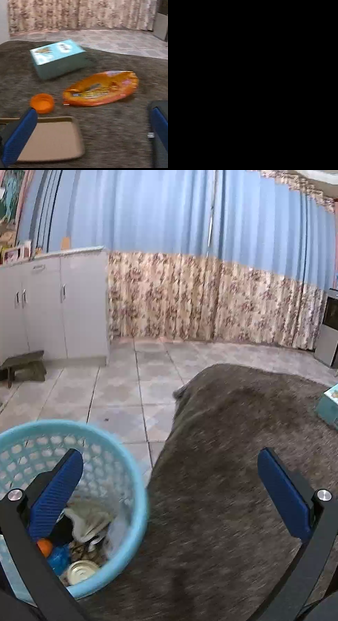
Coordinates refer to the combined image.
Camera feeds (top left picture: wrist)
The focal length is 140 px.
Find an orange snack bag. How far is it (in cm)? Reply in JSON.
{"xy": [102, 88], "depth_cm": 27.2}
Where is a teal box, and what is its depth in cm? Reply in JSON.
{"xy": [58, 58], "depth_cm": 28.4}
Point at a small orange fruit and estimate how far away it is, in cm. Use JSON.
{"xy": [42, 100], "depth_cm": 23.5}
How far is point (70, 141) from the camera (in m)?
0.178
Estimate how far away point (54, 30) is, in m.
2.238
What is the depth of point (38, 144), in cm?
16.6
